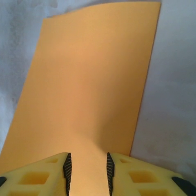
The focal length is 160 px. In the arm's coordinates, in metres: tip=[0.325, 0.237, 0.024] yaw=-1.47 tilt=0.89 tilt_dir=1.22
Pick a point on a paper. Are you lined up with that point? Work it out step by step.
Paper: pixel (88, 81)
Where the gripper would land, going straight down: (104, 154)
Error right in the picture: about -0.013 m
Error up in the picture: about 0.046 m
Picture right, in the arm's axes = (cos(yaw), sin(yaw)) = (cos(-1.47), sin(-1.47)) = (0.101, -0.995)
Picture up, in the arm's axes = (-sin(yaw), cos(yaw)) = (0.995, 0.101)
Move = error right * picture right + error up * picture up = -0.013 * (0.101, -0.995) + 0.046 * (0.995, 0.101) = (0.044, 0.018) m
New position = tip + move = (0.325, 0.237) + (0.044, 0.018) = (0.369, 0.255) m
Length of the move = sqrt(0.044^2 + 0.018^2) = 0.048 m
Lined up (within 0.02 m)? 0.048 >= 0.02, so no
